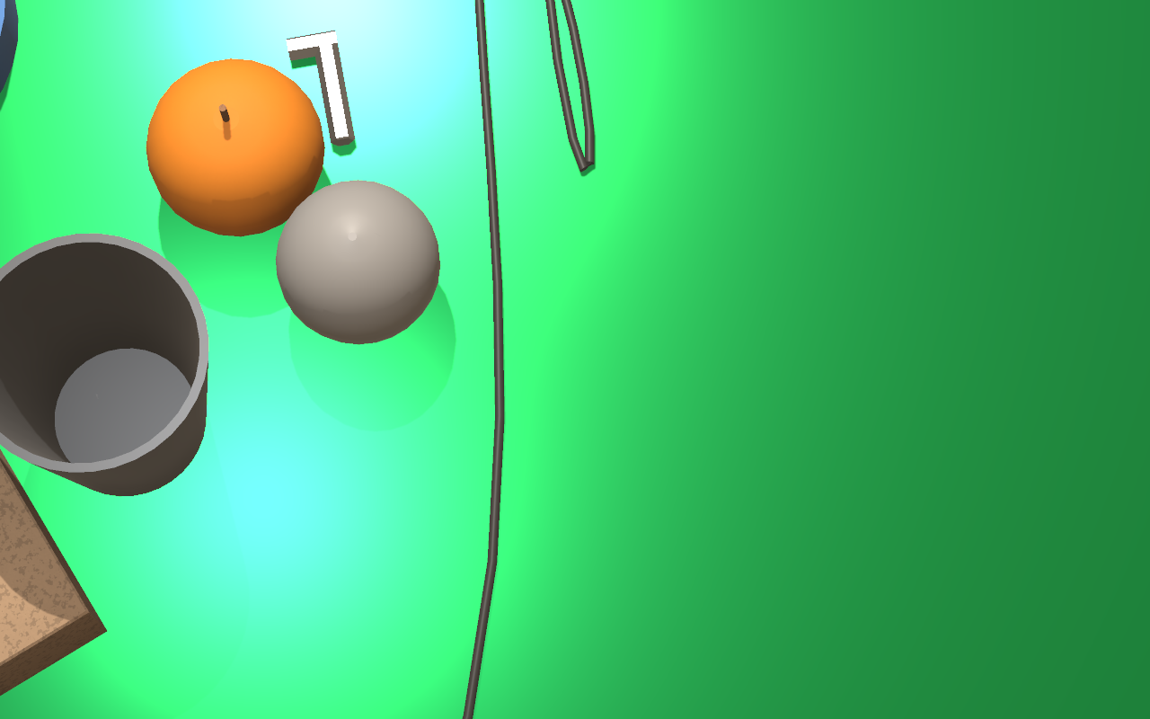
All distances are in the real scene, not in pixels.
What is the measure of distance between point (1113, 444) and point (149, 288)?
13.34 inches

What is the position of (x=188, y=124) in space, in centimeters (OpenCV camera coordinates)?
(-13.2, -8.0, 88.2)

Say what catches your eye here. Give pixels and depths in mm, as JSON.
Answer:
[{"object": "hex key", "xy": [328, 81], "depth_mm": 937}, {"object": "ball", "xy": [358, 261], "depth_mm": 869}]

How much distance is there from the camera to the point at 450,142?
940 millimetres

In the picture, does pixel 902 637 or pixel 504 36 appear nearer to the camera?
pixel 902 637

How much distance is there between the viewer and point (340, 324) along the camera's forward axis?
88.0 cm

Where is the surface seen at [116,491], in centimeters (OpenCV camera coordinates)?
(-15.6, 4.5, 88.3)

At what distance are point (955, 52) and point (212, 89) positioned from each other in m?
0.272

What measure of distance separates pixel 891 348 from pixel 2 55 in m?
0.335

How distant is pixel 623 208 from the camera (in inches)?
36.75

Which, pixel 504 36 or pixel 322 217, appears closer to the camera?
pixel 322 217

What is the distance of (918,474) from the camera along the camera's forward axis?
0.908 m

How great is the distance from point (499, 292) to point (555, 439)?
0.185 ft

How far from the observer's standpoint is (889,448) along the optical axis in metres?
0.910

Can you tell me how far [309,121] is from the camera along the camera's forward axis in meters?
0.896

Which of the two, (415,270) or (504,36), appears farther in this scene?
(504,36)

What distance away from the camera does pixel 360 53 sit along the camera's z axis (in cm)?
94.9

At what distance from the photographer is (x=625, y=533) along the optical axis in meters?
0.901
